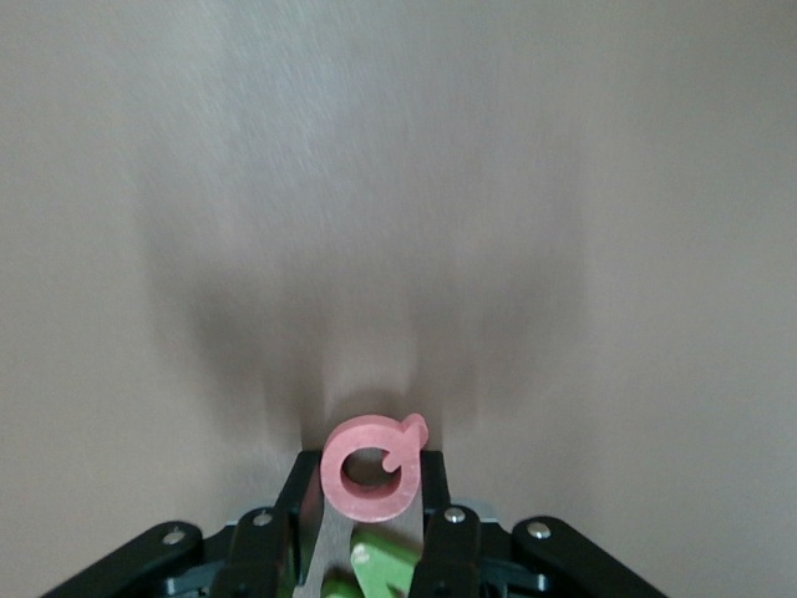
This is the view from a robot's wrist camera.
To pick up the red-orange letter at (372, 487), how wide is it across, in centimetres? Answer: 3.0 cm
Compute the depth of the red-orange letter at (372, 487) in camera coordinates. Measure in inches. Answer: 6.1 in
